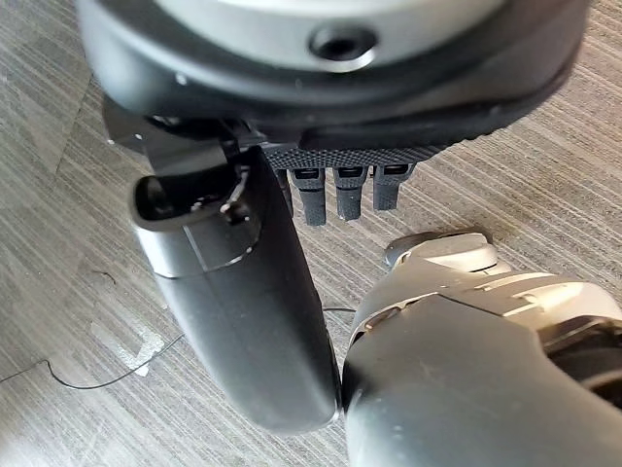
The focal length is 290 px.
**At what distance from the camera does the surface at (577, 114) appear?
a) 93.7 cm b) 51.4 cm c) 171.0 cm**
b

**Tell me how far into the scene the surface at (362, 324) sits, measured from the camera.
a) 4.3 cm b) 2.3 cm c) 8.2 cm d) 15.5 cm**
d

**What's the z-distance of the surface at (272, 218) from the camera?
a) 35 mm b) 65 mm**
b

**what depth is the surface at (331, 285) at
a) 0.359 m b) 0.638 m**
b

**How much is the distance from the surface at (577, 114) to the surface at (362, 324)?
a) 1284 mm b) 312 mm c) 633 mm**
c

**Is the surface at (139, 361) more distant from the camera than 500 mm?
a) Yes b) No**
a

